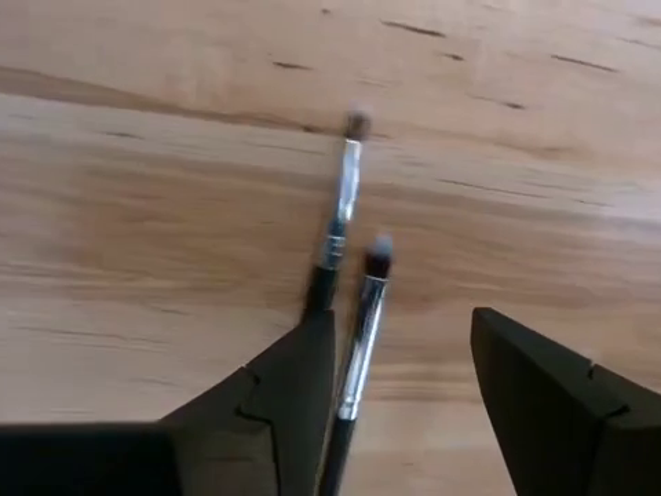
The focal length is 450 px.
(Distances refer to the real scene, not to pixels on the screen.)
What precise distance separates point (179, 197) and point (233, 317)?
33 millimetres

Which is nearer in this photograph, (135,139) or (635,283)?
(135,139)

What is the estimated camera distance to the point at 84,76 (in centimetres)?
10.0

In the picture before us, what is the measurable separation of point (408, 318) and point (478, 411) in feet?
0.134

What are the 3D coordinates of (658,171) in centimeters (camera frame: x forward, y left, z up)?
(12.2, -9.6, 2.2)

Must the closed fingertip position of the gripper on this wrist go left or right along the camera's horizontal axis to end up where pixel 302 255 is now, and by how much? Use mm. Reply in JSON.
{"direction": "left", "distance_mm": 26}

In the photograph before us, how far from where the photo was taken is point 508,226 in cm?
12.1

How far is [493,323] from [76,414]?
107 mm

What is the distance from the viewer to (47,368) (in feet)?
0.378

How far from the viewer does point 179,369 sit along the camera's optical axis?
0.393ft

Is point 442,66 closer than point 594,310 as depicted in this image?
Yes

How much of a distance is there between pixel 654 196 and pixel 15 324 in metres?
0.175

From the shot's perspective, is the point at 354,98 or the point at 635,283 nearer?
the point at 354,98

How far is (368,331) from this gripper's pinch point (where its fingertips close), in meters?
0.018

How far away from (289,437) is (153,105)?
78mm

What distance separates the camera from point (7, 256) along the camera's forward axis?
10.7 centimetres

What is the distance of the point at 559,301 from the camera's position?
0.424ft

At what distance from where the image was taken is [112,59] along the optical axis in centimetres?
10.0

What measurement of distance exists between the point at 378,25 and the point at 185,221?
0.214ft

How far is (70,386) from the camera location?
0.117 metres

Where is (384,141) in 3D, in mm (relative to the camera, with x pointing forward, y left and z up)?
(111, -14, 27)

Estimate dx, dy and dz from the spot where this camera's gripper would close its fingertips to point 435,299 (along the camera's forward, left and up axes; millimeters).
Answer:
(16, -10, 4)

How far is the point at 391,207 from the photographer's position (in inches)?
4.54

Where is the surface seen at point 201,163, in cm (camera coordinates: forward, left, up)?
(10.7, 3.0, 2.0)

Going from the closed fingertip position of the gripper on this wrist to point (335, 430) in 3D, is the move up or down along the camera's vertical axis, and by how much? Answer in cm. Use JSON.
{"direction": "down", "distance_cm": 3.4}
